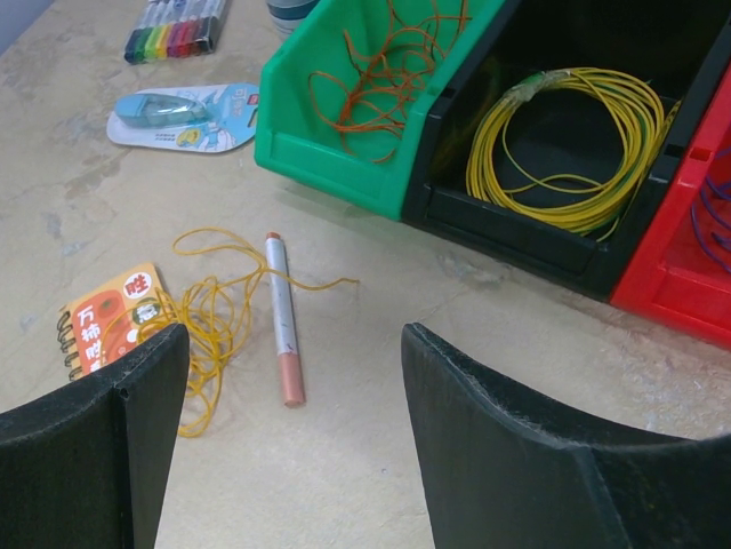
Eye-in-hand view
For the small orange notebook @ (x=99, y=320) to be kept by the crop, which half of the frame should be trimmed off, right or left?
right
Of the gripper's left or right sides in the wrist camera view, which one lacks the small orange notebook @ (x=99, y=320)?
right
